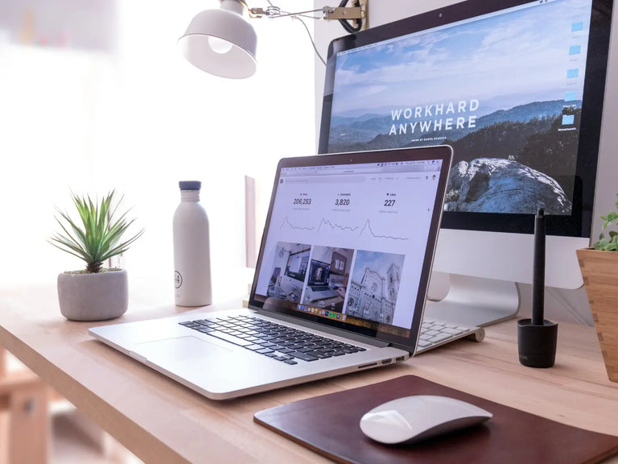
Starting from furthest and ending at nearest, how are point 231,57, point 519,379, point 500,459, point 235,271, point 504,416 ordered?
point 235,271 → point 231,57 → point 519,379 → point 504,416 → point 500,459

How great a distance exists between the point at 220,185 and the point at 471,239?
5.39ft

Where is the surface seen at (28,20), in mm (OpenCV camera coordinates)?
(-1019, -768, 2177)

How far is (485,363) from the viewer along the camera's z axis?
68 centimetres

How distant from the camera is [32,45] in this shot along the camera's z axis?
2160 mm

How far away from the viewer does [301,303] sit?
81cm

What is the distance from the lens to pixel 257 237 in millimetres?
2326

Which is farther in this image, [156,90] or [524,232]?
[156,90]

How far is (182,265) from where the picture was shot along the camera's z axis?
1.01m

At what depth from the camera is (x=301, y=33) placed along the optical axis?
188cm

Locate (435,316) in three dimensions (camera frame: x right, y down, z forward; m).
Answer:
(0.19, 0.12, 0.88)

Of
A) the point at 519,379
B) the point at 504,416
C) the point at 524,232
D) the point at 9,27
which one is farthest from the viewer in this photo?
the point at 9,27

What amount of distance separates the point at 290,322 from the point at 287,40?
1.35m

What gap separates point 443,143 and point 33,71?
177cm

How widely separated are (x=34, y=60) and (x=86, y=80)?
0.18m

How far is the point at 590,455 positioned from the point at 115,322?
0.70 meters

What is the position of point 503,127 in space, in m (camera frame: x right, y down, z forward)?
(0.27, -0.15, 0.84)

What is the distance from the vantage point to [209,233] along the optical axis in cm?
102

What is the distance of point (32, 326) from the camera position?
0.89 m

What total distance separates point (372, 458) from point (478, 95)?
61 centimetres

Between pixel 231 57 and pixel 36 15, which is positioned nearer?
pixel 231 57

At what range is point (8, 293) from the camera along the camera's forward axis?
1.19 m

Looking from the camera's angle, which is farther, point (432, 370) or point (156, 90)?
point (156, 90)
